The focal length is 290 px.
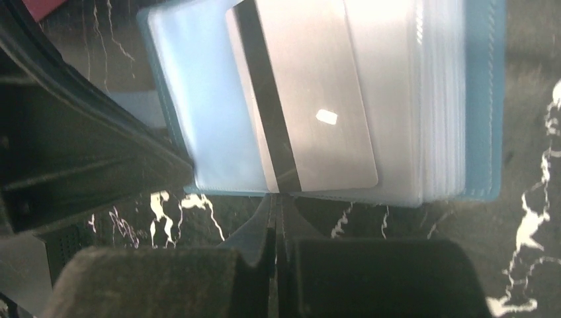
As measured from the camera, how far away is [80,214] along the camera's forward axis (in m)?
0.13

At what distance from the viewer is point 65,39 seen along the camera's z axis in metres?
0.19

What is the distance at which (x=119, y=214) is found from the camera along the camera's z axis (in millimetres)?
216

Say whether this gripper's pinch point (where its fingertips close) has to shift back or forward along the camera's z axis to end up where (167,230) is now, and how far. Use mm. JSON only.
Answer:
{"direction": "forward", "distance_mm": 49}

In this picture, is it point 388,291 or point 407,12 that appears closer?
point 388,291

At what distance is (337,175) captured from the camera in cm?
12.5

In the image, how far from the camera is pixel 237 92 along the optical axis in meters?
0.14

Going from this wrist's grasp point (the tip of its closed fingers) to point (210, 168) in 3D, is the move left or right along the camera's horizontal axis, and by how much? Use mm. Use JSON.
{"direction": "left", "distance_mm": 37}

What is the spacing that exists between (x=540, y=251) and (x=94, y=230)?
0.940 ft

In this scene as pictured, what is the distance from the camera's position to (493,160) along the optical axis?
111 mm

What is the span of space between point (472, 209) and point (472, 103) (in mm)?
44

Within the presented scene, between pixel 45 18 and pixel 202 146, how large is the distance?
151 millimetres

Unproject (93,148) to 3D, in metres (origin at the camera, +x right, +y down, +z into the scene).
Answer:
(-0.083, -0.006, 0.126)

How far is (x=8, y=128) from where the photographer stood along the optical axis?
10.5 cm

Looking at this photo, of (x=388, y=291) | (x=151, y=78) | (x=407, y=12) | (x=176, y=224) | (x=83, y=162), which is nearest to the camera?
(x=388, y=291)

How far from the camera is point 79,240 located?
0.815 ft

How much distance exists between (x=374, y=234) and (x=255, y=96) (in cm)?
8.6

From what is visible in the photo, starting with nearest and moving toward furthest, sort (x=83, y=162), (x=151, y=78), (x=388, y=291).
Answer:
(x=388, y=291), (x=83, y=162), (x=151, y=78)

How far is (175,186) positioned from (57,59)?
7.8 cm

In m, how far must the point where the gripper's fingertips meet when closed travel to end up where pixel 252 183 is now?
0.01

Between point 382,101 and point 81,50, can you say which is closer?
point 382,101

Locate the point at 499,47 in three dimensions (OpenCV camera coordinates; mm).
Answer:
(78, -41, 101)

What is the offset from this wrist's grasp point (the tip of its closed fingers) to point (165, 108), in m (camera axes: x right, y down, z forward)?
(-0.065, -0.050, 0.016)

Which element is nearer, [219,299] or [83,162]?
[219,299]

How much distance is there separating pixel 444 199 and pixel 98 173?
154 mm

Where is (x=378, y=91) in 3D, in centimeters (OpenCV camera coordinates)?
(3.7, -2.7, 10.8)

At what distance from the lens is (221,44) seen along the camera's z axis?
13.3cm
